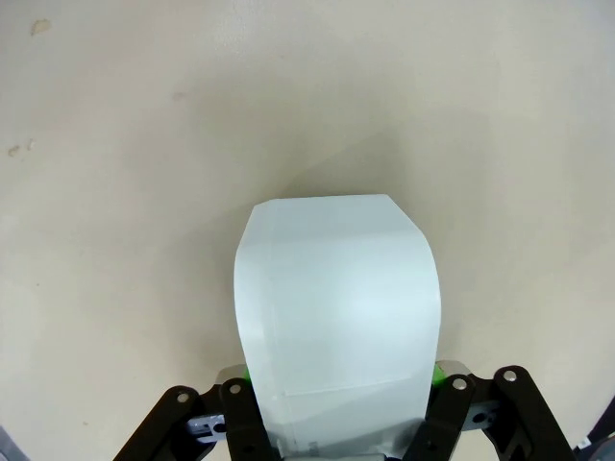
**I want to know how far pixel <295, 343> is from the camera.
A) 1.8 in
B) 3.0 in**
B

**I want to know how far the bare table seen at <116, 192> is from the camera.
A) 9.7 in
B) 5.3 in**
B

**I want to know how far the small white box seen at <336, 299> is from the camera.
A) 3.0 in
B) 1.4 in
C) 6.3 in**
A

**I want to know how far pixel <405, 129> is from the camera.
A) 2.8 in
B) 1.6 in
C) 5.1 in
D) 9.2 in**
C

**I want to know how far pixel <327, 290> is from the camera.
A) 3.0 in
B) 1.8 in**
A

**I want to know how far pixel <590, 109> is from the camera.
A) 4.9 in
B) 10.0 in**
A

